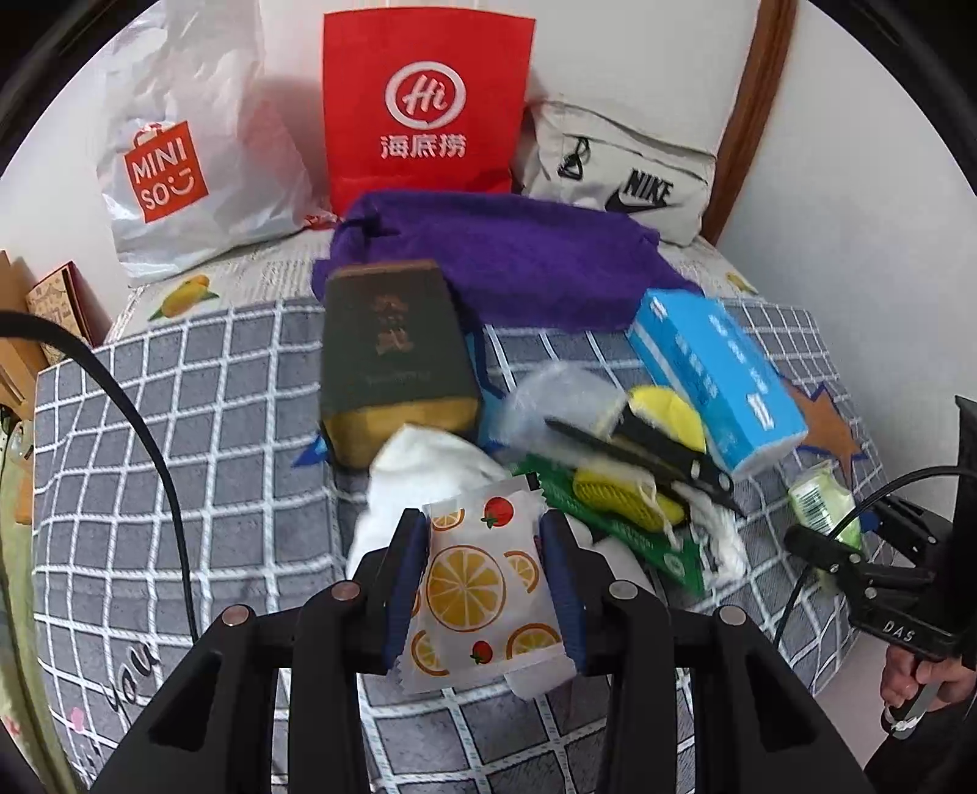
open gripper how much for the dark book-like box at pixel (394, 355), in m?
About 0.076 meters
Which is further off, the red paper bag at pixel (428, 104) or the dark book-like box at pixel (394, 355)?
The red paper bag
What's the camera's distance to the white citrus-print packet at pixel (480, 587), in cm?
About 10.2 centimeters
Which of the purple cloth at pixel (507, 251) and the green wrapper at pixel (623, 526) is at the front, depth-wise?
The green wrapper
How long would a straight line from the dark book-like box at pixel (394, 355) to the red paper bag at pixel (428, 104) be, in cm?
About 33.2 centimeters
